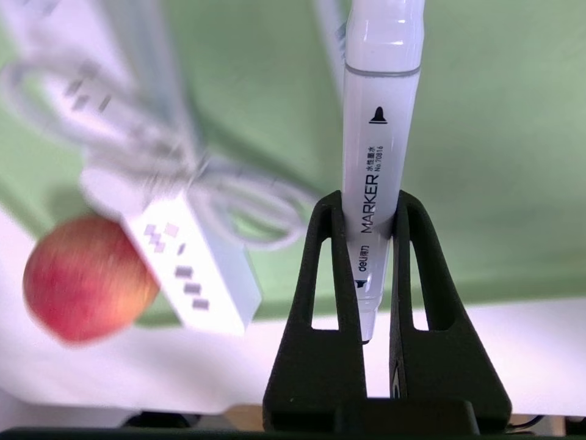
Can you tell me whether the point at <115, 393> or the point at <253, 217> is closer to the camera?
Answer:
The point at <253, 217>.
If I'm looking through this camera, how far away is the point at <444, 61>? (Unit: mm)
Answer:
151 mm.
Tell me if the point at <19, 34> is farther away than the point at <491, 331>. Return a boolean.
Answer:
False
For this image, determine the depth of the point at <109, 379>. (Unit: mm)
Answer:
476 mm.
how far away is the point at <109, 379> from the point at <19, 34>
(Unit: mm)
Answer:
412 mm.
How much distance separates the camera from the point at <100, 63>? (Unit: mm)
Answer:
167 mm.
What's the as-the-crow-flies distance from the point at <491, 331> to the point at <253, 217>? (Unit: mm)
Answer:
162 mm.
